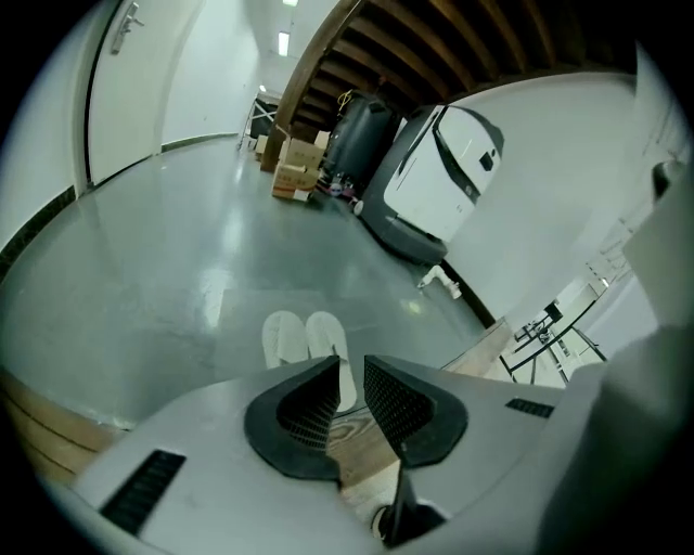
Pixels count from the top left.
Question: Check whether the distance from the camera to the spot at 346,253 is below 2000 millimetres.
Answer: yep

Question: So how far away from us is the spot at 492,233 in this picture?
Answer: about 94.8 centimetres

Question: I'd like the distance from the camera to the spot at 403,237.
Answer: about 95.4 centimetres

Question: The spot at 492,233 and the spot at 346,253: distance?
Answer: about 108.4 centimetres

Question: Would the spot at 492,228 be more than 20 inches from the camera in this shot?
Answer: yep

